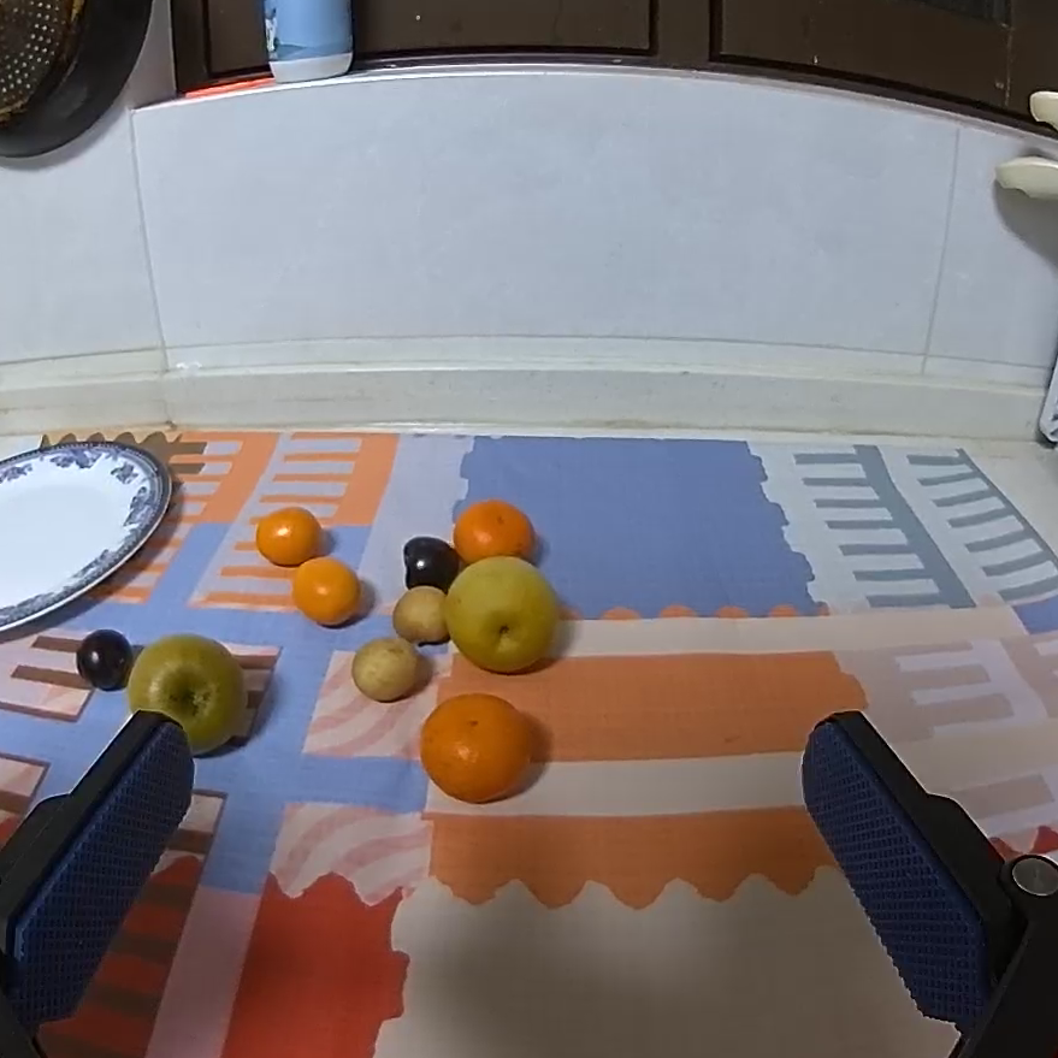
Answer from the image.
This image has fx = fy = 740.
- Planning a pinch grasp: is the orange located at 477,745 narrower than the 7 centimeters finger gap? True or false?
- True
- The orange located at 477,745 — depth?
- ~24.7 centimeters
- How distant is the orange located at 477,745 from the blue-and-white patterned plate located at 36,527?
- ~34.2 centimeters
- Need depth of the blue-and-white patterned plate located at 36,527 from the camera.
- ~41.3 centimeters
